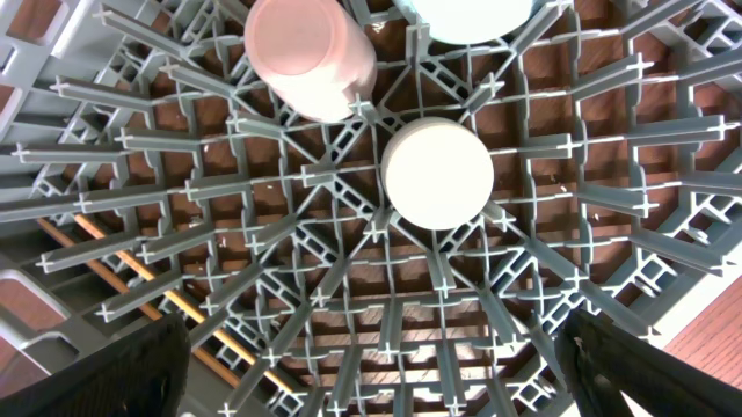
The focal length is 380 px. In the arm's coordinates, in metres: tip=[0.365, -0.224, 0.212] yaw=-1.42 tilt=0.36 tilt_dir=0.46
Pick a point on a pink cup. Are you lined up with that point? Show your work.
Pink cup: at (307, 45)
Spot straight below the gripper: (398, 228)
Offset right in the picture ≈ -0.044 m
Offset up in the picture ≈ 0.109 m
Picture right, in the arm's axes = (cos(yaw), sin(yaw)) = (cos(-1.42), sin(-1.42)) = (0.150, -0.989)
Picture up, in the arm's axes = (-sin(yaw), cos(yaw)) = (0.989, 0.150)
Move = offset right * picture right + offset up * picture up = -0.044 * (0.150, -0.989) + 0.109 * (0.989, 0.150) = (0.101, 0.060) m
Target = tip + move = (0.365, -0.224) + (0.101, 0.060) = (0.466, -0.164) m
Length of the move = sqrt(0.101^2 + 0.060^2) = 0.117 m
Lined up (within 0.02 m)? 0.117 >= 0.02, so no
